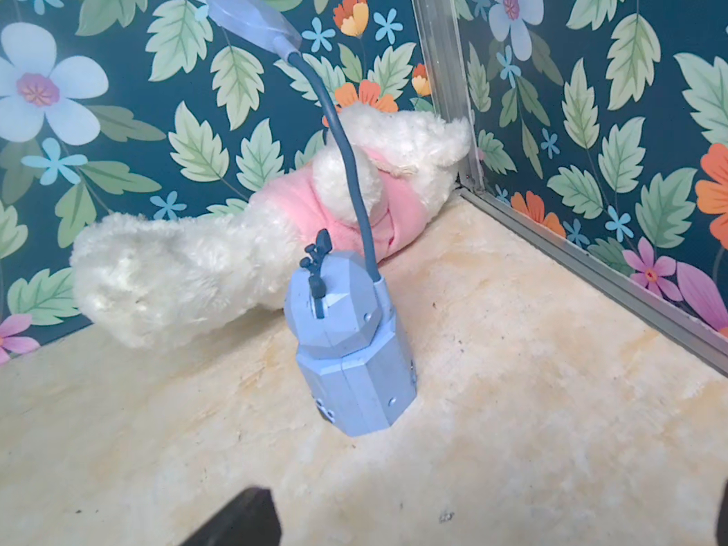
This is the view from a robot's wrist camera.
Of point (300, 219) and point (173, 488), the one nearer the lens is point (173, 488).
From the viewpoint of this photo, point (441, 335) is 340 millimeters away.
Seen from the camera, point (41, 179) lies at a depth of 480 millimeters.
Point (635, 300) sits 328 millimeters from the camera.
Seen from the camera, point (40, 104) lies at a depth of 460 millimeters.
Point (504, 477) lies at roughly 241 millimeters from the camera.
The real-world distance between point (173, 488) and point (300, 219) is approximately 174 millimeters.
